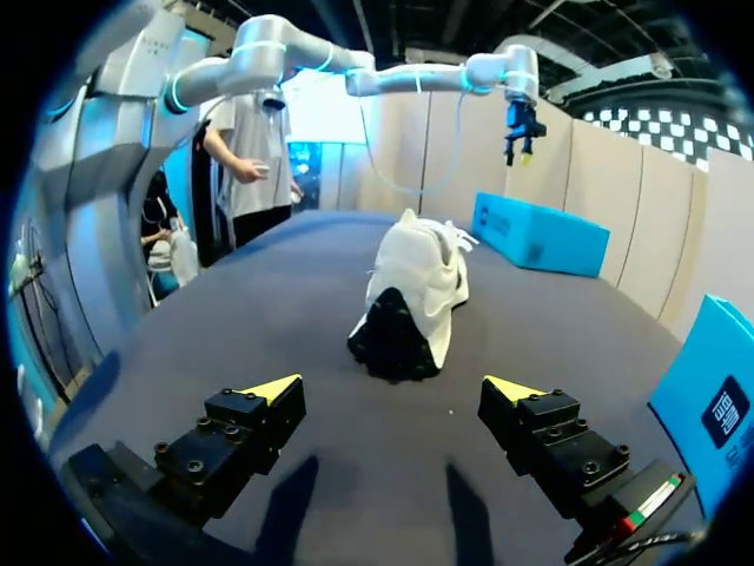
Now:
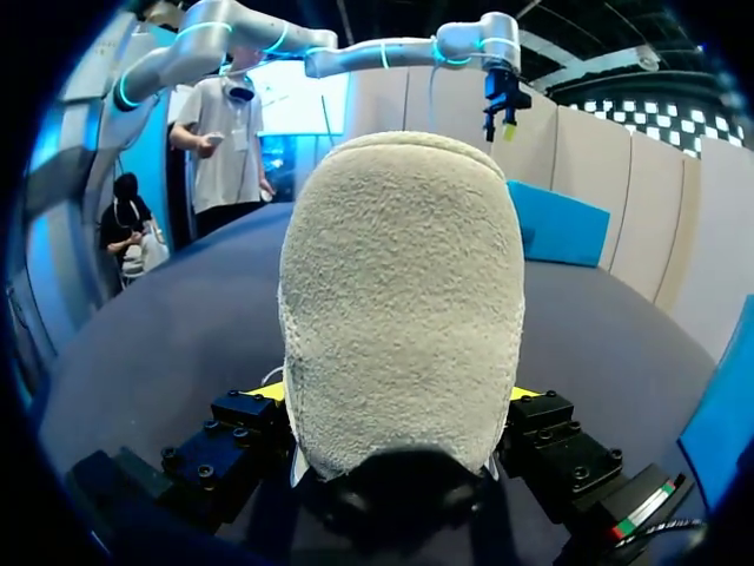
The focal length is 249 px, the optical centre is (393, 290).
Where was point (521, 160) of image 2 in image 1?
[538, 174]
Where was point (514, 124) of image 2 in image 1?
[530, 153]
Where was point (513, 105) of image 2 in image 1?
[530, 135]
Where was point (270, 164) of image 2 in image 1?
[297, 169]
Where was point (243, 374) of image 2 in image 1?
[343, 341]
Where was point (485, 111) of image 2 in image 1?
[506, 138]
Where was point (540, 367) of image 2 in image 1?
[540, 343]
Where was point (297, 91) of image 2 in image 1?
[324, 100]
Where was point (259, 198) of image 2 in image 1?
[291, 201]
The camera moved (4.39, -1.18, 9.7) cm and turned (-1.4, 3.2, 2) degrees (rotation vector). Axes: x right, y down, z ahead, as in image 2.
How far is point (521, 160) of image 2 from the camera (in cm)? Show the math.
Same point in image 1: (538, 174)
Lens distortion: too large to triangulate
Depth: about 163.1 cm
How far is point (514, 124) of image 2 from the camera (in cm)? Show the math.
Same point in image 1: (530, 153)
Lens distortion: too large to triangulate
Depth: about 39.2 cm
